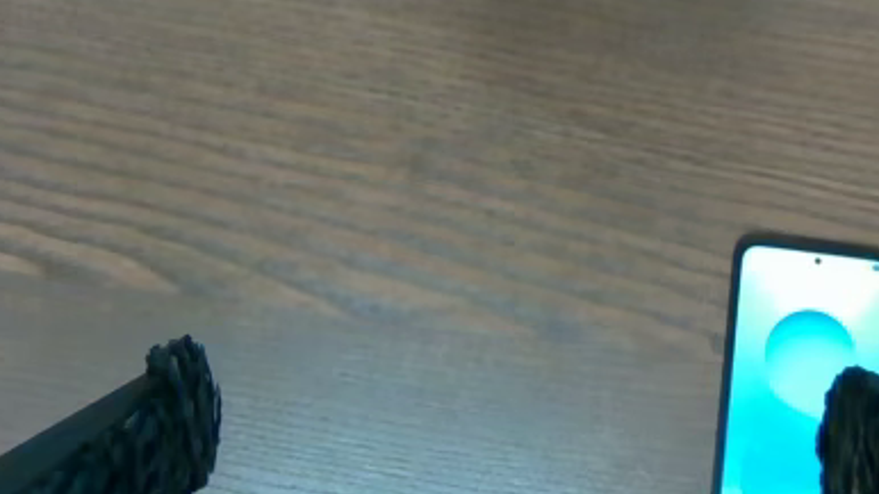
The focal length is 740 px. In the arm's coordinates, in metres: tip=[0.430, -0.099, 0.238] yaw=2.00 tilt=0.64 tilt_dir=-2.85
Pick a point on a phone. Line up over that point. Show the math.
Phone: at (800, 404)
Spot straight below the gripper: (464, 319)
Offset right in the image: about 0.153 m
Offset up in the image: about -0.037 m
Image right, in the arm's axes = (cos(yaw), sin(yaw)) = (cos(2.00), sin(2.00)) = (-0.416, 0.909)
Image up, in the arm's axes = (-sin(yaw), cos(yaw)) = (-0.909, -0.416)
Move = offset right * image right + offset up * image up = 0.153 * (-0.416, 0.909) + (-0.037) * (-0.909, -0.416) = (-0.030, 0.154) m
New position = tip + move = (0.430, -0.099) + (-0.030, 0.154) = (0.400, 0.055) m
Distance to move = sqrt((-0.030)^2 + 0.154^2) = 0.157 m
Lined up before moving (within 0.02 m)? 0.157 >= 0.02, so no
